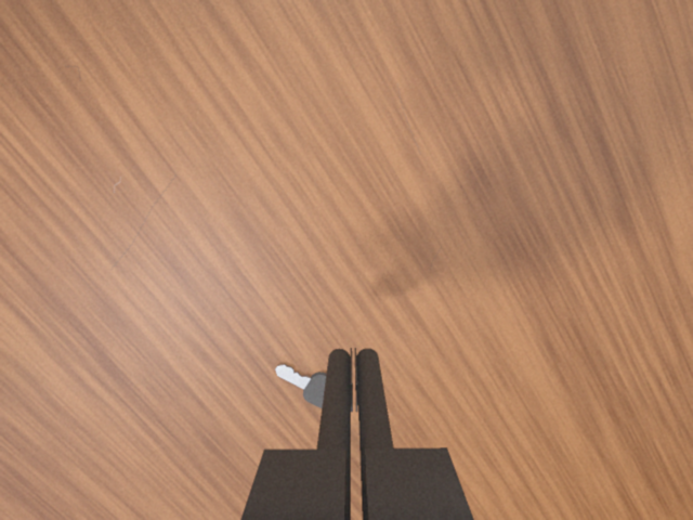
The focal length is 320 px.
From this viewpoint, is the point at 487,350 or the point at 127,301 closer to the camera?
the point at 127,301

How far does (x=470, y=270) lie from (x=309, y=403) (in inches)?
5.08

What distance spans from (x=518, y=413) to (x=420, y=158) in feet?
0.59

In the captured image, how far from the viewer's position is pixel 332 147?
0.17 meters

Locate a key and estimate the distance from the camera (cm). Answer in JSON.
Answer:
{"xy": [305, 382], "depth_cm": 19.3}

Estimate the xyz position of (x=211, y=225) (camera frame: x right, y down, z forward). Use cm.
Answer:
(-7.3, -1.8, 17.3)

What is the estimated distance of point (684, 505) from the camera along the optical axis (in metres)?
0.25

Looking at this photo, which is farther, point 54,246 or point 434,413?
point 434,413

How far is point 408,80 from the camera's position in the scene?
0.546 feet

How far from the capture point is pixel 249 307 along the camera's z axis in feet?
0.60

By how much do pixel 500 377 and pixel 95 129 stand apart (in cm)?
27.0

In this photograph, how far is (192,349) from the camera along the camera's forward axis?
186 millimetres

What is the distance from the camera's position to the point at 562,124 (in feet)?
0.58

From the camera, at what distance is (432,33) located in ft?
0.53

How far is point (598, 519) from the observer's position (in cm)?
24.1

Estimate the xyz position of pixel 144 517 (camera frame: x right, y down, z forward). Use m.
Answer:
(-0.131, 0.166, 0.206)

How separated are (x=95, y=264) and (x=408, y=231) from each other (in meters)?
0.17

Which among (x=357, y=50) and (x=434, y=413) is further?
(x=434, y=413)
